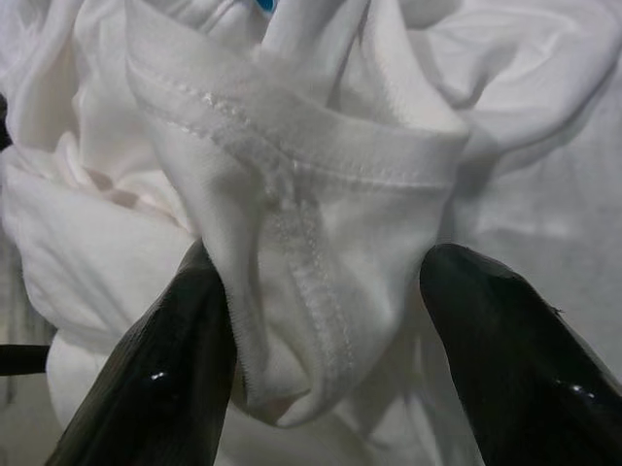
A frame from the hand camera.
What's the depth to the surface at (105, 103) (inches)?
4.7 in
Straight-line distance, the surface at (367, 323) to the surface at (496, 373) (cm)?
2.6 cm
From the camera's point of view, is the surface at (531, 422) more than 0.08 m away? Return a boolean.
false
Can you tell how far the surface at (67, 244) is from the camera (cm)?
11.3 cm
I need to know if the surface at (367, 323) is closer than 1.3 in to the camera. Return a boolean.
false
